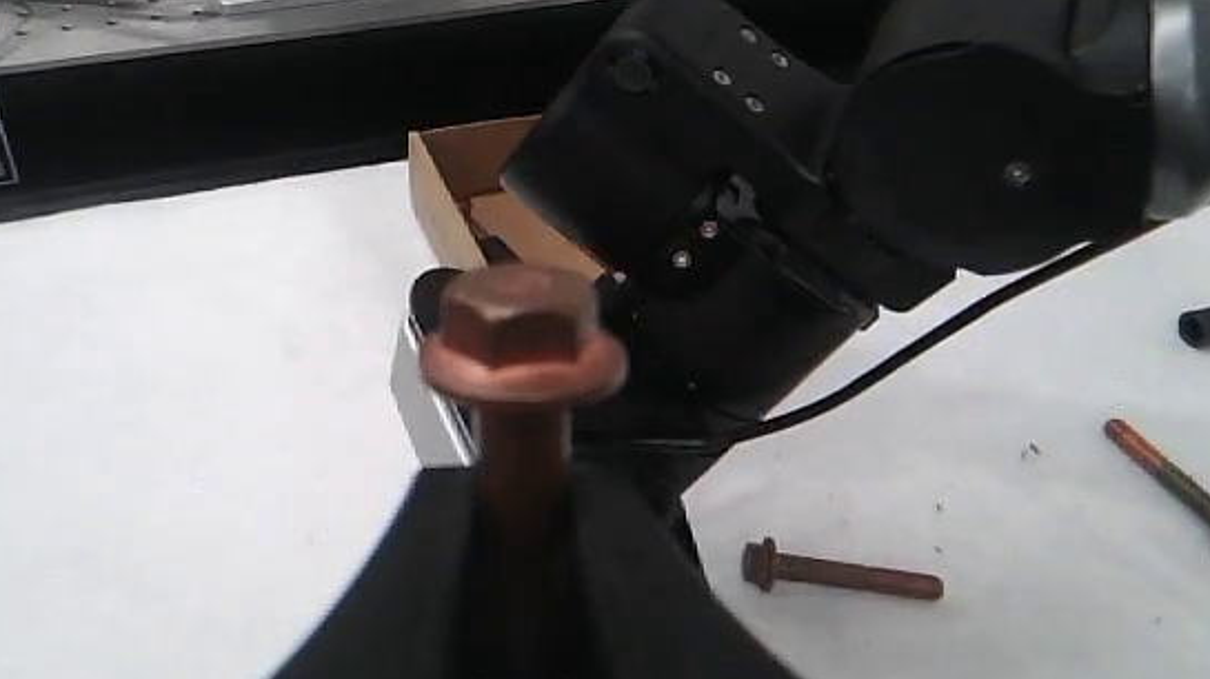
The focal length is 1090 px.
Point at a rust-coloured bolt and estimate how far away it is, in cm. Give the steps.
Position in the image: (764, 564)
Edges: (742, 561), (933, 574)
Apparent size = √((933 − 742)² + (574 − 561)²) = 191 px
Real size ≈ 7.0 cm
Depth = focal length × real size / apparent size = 1090 × 7.0 / 191 = 39.9 cm
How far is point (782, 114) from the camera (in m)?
0.28
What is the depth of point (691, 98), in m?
0.27
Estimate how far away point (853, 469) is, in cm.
46.1
